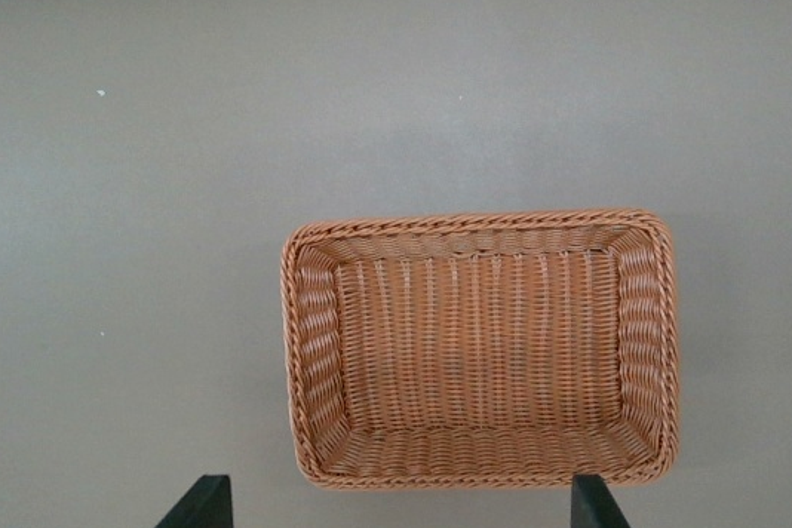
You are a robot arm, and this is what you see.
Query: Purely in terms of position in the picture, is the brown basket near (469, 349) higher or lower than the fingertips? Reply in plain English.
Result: The brown basket near (469, 349) is higher in the picture.
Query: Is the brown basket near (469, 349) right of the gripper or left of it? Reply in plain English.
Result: The lateral correction needed for the brown basket near (469, 349) is to the right.
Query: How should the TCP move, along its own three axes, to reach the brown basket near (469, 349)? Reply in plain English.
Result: In the end effector's own frame, reaching the brown basket near (469, 349) takes a move of 0.039 metres right, 0.051 metres down and 0.402 metres forward.
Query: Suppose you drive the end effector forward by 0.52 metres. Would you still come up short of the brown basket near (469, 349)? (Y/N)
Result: N
